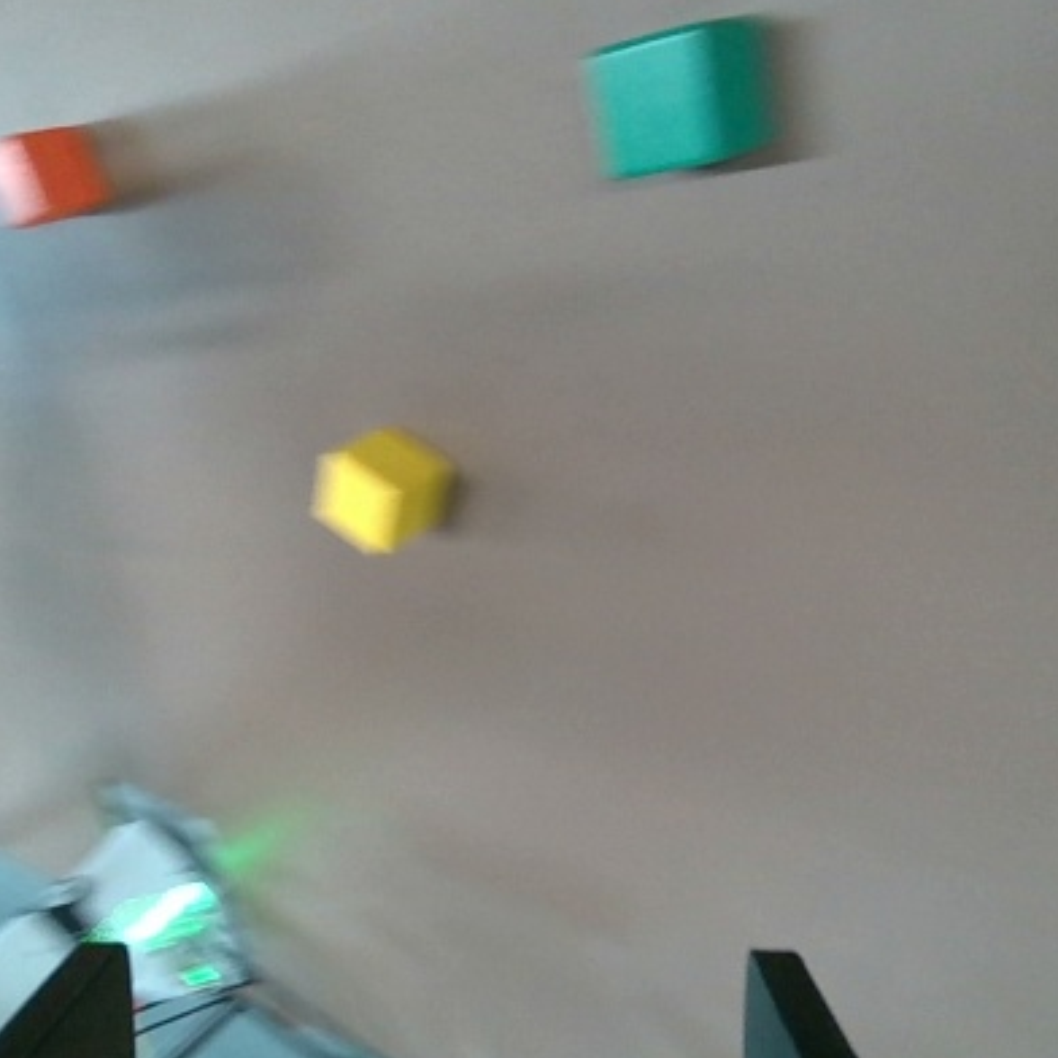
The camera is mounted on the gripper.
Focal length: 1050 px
### To end up at the red block at x=41, y=174, does the green cube at x=678, y=93 have to move farther from the camera or closer to it?
Farther

### Is the green cube at x=678, y=93 too wide for a parallel gripper with a 0.1 metres stroke? (Y/N)
N

### left or right: which way should the red block at x=41, y=174 move to be centred horizontally in the shot?
Right

